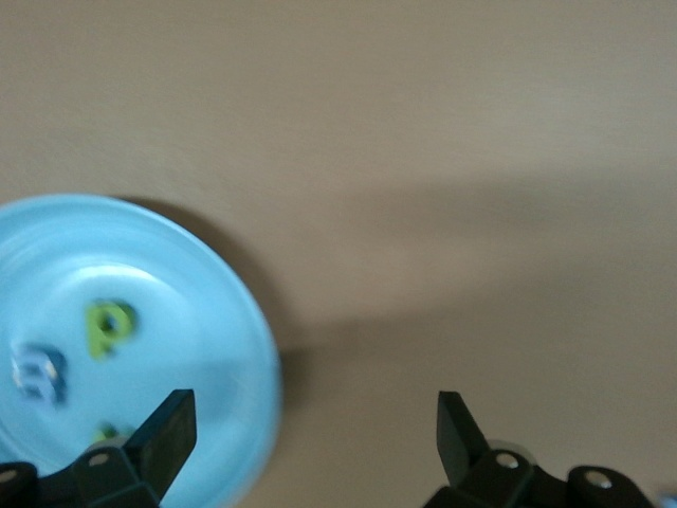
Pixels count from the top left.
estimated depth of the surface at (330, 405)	25.2 centimetres
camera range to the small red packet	Small red packet not found
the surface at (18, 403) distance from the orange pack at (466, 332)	Orange pack not visible
